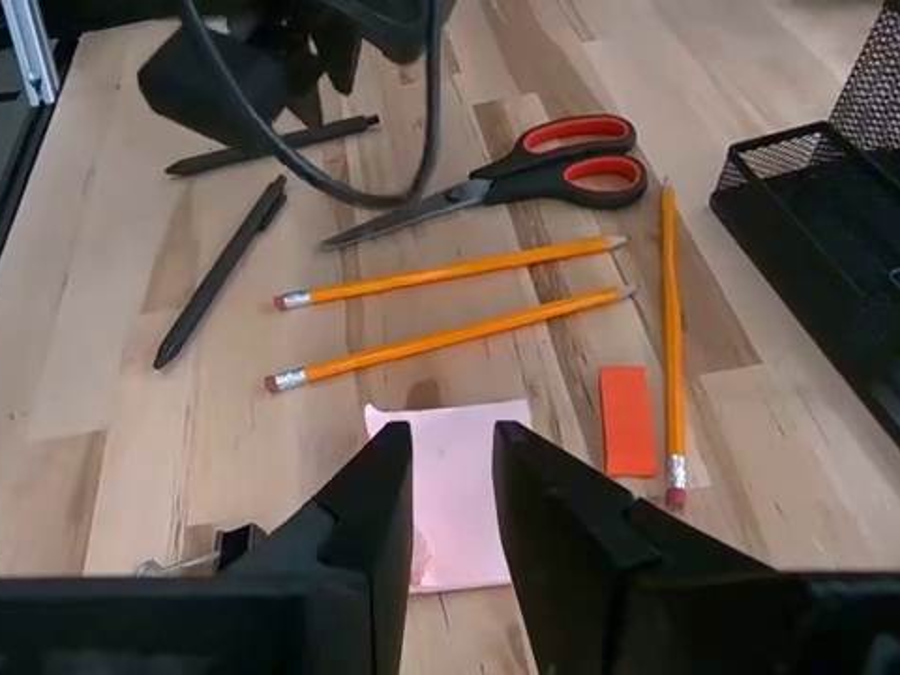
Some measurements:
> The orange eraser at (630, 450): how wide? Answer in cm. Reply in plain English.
The breadth of the orange eraser at (630, 450) is about 2.0cm.
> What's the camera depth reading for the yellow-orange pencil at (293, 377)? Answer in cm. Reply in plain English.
The camera sees the yellow-orange pencil at (293, 377) at a depth of 29.4cm.
